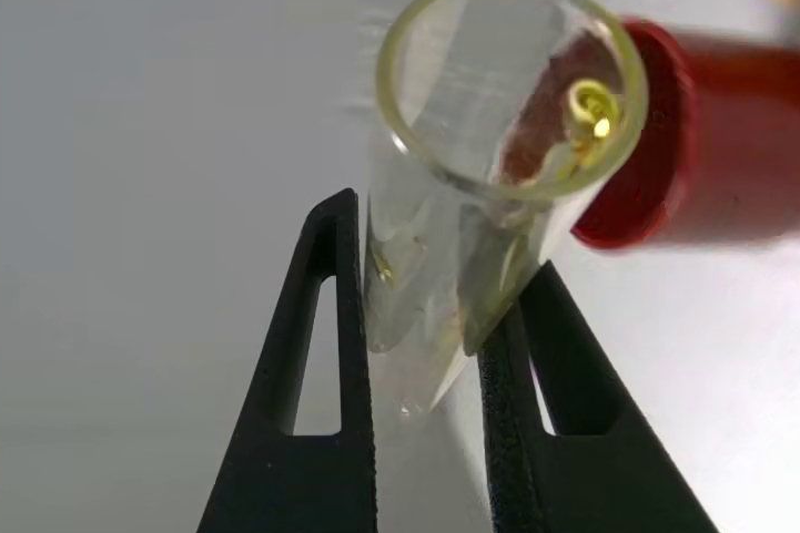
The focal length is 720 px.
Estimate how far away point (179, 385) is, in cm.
53.8
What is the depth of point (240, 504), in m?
0.075
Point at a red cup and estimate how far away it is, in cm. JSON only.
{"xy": [749, 168], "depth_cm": 22.9}
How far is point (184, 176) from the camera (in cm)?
43.6
